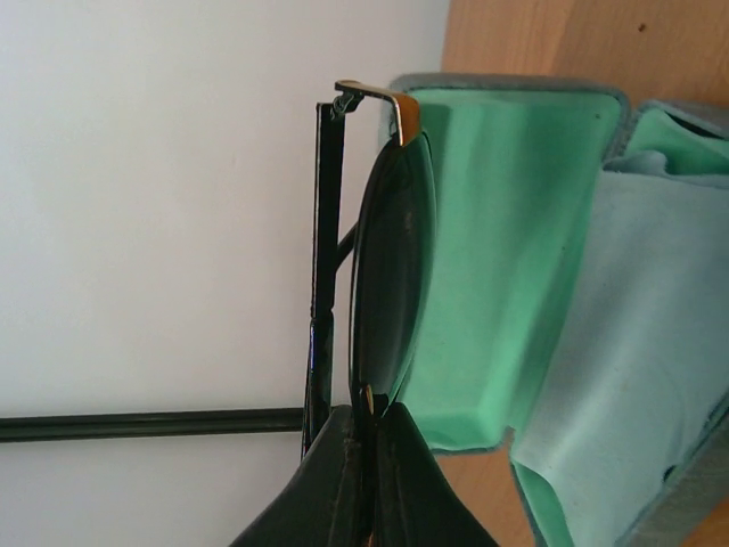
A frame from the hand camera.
Query: What's the spatial distance between the pale blue cloth seen at x=638, y=319 and the black sunglasses seen at x=393, y=262?
Result: 8.7 centimeters.
Query: From this vantage point, how far off is the open blue-grey case seen at x=490, y=229?
Result: 14.3 centimeters.
Query: I'm trying to tell which is farther from the camera, the pale blue cloth seen at x=638, y=319 or the black sunglasses seen at x=393, y=262.
Result: The pale blue cloth.
Query: Given 90 centimeters, is the point at x=182, y=123 nearer the camera than that? Reply YES or NO.
Result: YES.
